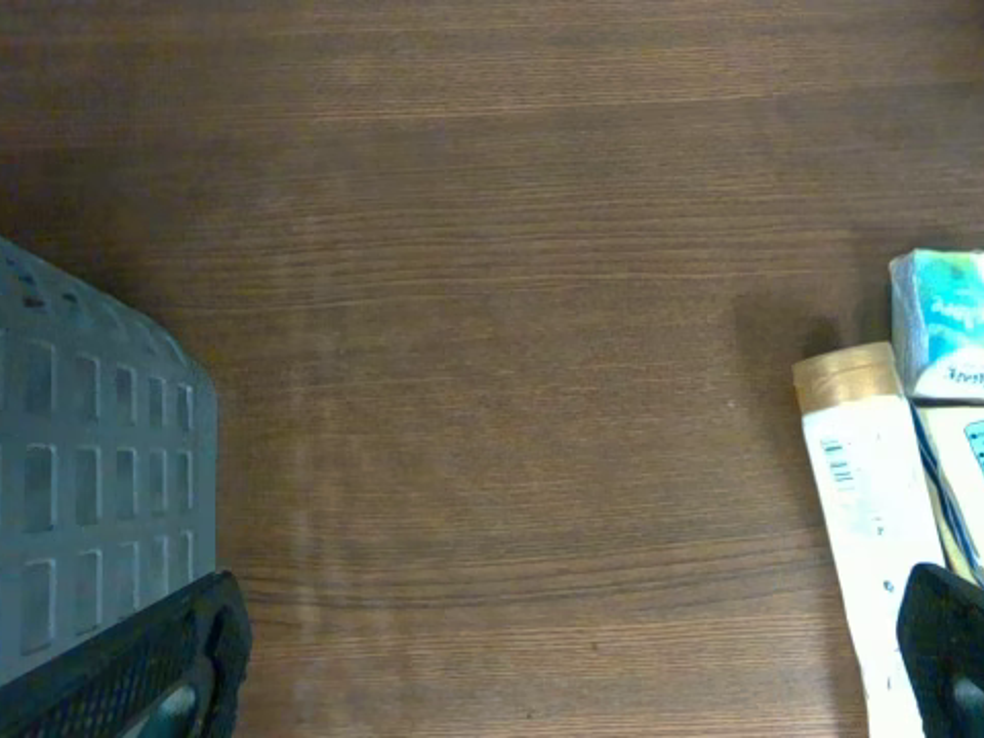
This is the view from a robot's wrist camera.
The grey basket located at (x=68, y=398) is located 22.2 cm from the end effector's fingertips.
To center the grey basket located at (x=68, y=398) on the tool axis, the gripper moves 17.7 cm to the left and 3.7 cm down.
